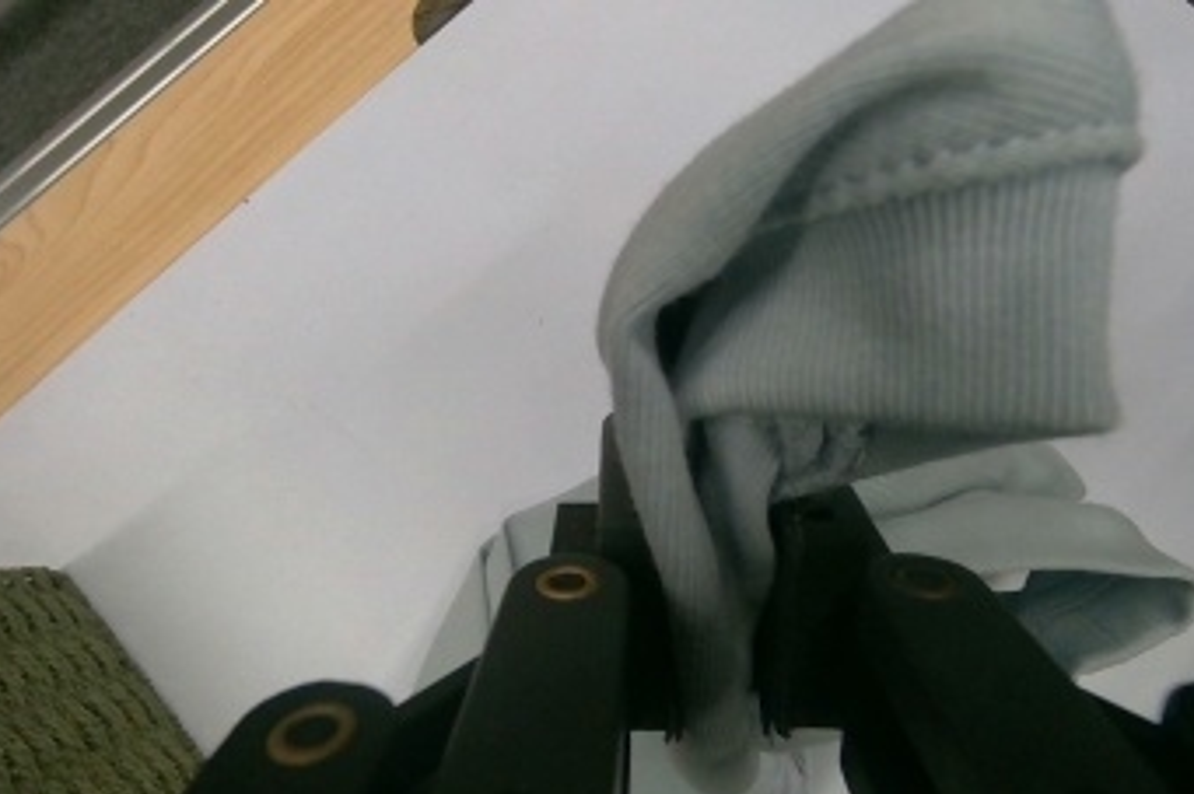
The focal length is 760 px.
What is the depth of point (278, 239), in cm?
36.4
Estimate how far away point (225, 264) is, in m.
0.363
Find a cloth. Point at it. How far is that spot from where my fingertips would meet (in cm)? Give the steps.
Where the fingertips would meet: pixel (684, 470), depth ~ 11.4 cm
Cloth: pixel (852, 327), depth ~ 7.8 cm
Forward = object depth - fingertip depth = 7.8 - 11.4 = -3.6 cm
Right of the fingertips ~ 1.4 cm
Down from the fingertips ~ -1.7 cm
Distance = sqrt(forward**2 + right**2 + down**2) = sqrt((-3.6)**2 + 1.4**2 + (-1.7)**2) = 4.2 cm
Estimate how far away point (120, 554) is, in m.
0.343
